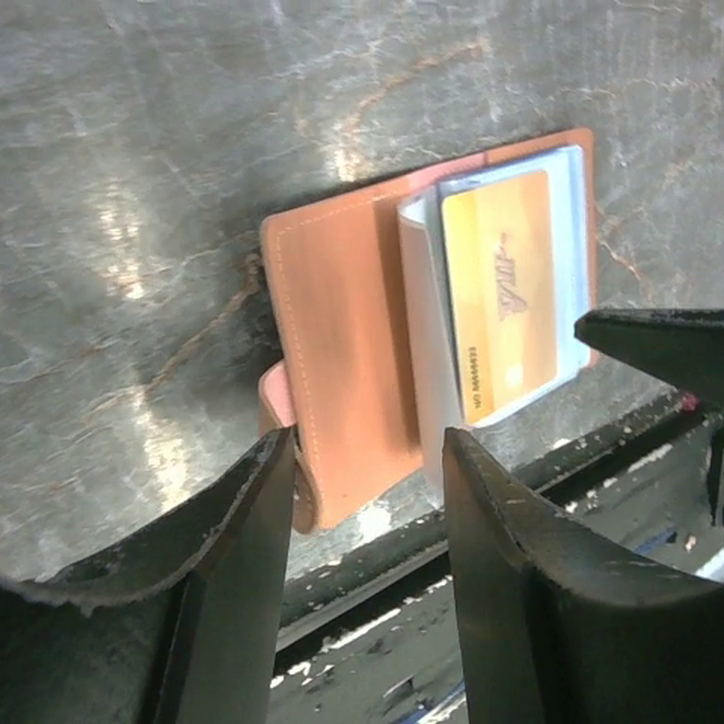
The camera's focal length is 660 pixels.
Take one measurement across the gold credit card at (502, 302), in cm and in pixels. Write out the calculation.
True size ≈ 8.5 cm
Edge pixels: (494, 183), (509, 402)
Size in pixels = sqrt((509 - 494)^2 + (402 - 183)^2) = 220 px
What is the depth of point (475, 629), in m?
0.101
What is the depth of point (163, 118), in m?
0.166
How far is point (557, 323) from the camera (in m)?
0.266
